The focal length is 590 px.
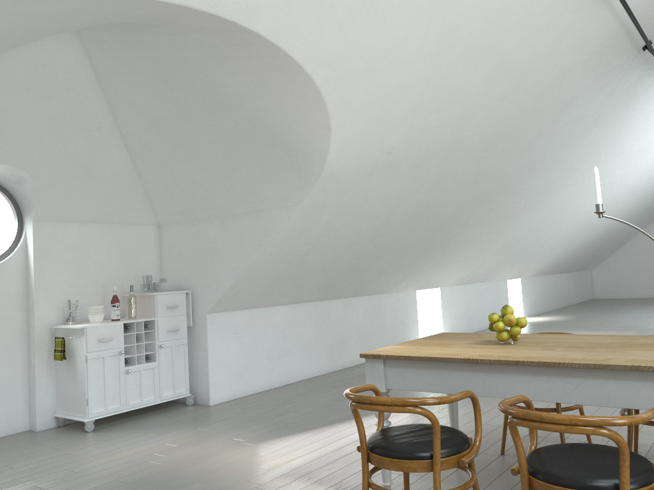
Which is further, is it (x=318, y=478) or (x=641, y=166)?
(x=641, y=166)

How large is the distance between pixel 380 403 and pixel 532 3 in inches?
147

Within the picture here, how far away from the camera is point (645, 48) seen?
663 cm

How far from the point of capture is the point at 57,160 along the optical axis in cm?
503

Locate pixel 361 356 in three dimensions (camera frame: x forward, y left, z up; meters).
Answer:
(3.21, -0.19, -0.61)

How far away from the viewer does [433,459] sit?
2430 millimetres

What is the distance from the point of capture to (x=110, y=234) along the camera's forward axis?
597 centimetres

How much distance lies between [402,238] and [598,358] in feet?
15.5

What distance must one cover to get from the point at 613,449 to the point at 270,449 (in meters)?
2.60

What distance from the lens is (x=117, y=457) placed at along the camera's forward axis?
432cm

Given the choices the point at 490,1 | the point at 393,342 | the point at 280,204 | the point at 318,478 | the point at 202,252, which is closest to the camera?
the point at 318,478

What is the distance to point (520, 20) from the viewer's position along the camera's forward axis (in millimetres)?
4779

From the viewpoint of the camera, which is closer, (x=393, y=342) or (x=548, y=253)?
(x=393, y=342)

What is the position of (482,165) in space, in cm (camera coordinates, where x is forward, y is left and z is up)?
(681, -181, 92)

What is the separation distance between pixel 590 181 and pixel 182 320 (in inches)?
293

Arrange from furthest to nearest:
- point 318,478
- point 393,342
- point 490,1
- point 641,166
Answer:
point 641,166 > point 393,342 > point 490,1 > point 318,478

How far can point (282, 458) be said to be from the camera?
407cm

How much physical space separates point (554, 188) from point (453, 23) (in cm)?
556

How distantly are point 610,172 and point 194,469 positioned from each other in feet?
29.7

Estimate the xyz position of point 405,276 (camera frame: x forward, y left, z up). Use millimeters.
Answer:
(8568, -1140, -457)

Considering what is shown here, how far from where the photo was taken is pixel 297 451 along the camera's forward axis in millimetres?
4222

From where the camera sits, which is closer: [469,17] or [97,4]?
[97,4]

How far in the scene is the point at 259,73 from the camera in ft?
13.1
